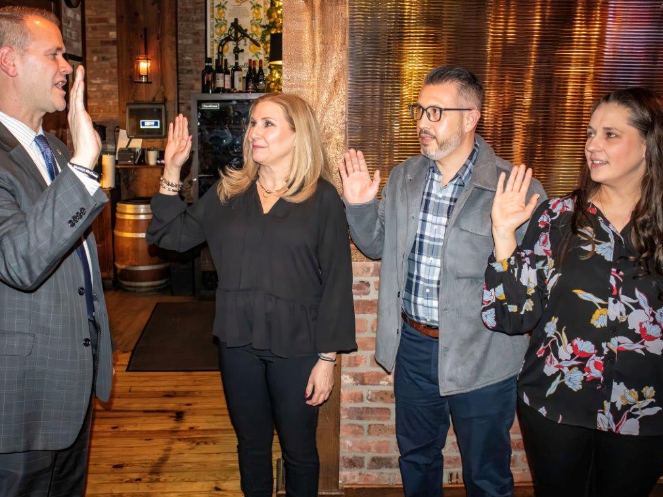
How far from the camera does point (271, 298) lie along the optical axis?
206cm

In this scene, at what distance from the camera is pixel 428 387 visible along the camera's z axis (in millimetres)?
2226

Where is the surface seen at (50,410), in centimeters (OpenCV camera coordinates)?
(-81, 47, 175)

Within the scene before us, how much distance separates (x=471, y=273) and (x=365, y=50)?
101cm

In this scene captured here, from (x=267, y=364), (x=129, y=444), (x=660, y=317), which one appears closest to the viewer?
(x=660, y=317)

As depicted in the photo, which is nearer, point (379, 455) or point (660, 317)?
point (660, 317)

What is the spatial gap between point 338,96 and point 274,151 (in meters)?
0.49

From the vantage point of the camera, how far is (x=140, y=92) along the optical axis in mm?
6916

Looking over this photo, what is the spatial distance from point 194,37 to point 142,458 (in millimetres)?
5571

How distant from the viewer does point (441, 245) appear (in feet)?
6.95

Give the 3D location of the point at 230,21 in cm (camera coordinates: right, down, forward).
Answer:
(-121, -271, 720)

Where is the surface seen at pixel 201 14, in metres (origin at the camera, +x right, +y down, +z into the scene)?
(-1.57, -2.83, 7.29)

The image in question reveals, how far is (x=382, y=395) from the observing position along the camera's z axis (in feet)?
8.66

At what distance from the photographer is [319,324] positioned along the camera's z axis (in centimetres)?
210

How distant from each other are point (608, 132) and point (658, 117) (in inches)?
5.5

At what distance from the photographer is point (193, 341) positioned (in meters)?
4.99

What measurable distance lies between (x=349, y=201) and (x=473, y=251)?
1.55ft

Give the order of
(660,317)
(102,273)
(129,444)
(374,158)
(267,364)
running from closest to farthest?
(660,317) < (267,364) < (374,158) < (129,444) < (102,273)

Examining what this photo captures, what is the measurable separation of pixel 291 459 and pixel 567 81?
6.01 feet

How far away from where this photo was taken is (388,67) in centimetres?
242

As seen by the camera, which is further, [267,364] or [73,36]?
[73,36]

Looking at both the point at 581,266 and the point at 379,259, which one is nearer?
the point at 581,266

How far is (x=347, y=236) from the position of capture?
2162 millimetres
